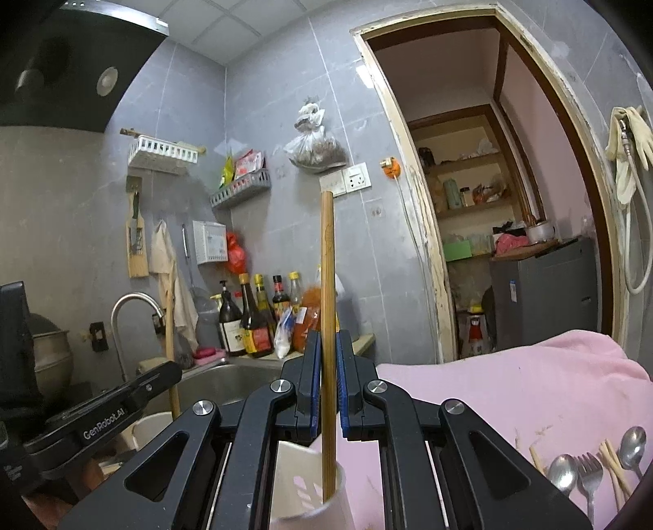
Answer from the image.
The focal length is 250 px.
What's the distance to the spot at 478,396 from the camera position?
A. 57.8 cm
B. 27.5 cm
B. 27.5 cm

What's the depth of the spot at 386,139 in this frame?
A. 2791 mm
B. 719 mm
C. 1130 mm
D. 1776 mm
B. 719 mm

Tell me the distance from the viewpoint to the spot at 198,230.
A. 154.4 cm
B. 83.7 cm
B. 83.7 cm

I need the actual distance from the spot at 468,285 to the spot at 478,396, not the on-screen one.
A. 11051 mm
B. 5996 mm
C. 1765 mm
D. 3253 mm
C. 1765 mm

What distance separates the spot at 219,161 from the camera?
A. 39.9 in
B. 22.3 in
A. 39.9 in

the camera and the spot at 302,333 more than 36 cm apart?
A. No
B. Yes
B. Yes

